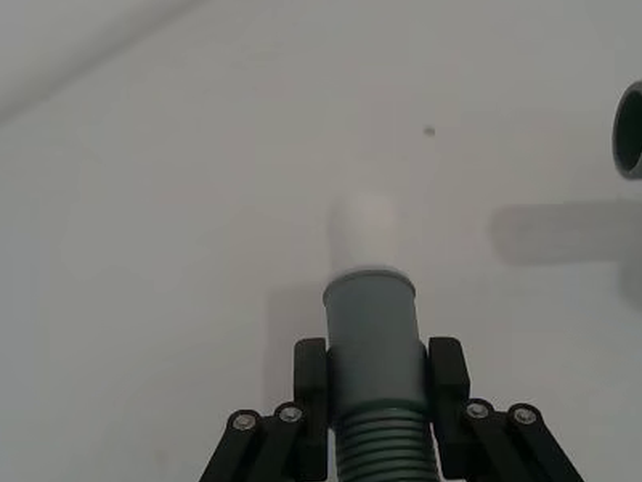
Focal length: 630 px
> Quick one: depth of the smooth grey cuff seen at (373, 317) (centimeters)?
15.4 centimeters.
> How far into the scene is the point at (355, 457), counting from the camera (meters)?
0.137 meters.
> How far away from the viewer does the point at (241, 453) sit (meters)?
0.133 meters.
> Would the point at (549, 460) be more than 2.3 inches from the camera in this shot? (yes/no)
Yes.
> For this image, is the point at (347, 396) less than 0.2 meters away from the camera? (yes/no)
Yes.
